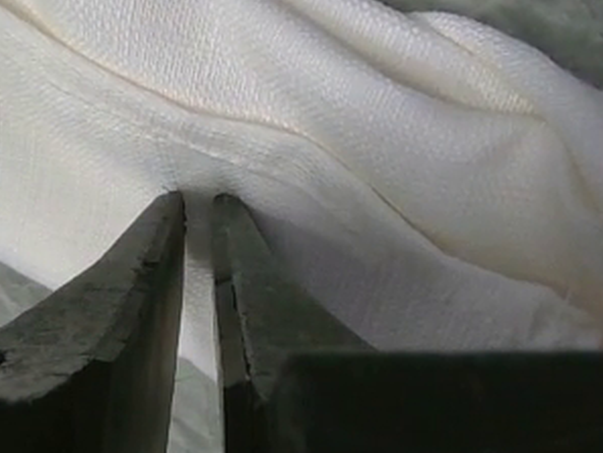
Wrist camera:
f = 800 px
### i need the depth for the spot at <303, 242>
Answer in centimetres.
Approximately 14 centimetres.

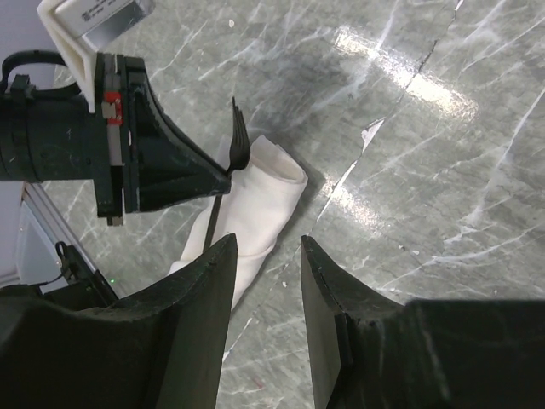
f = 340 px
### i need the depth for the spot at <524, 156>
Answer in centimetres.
Approximately 21 centimetres.

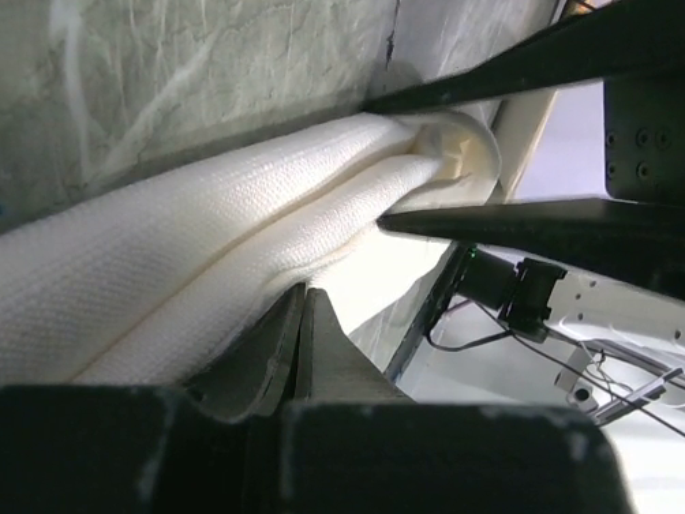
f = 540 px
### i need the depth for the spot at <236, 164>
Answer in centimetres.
Approximately 9 centimetres.

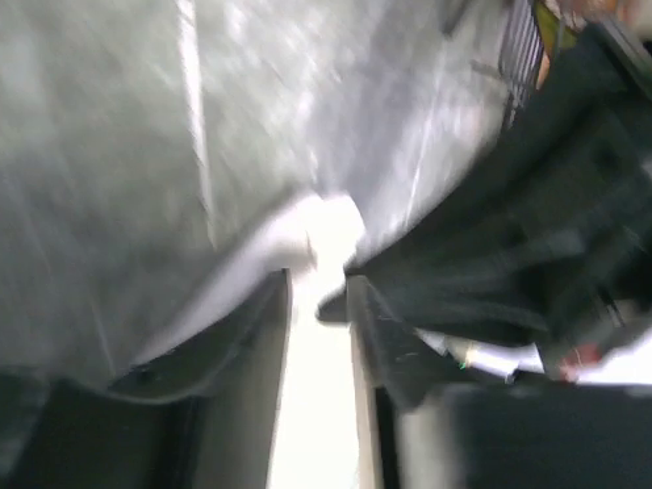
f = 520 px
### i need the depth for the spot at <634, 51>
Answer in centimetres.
Approximately 13 centimetres.

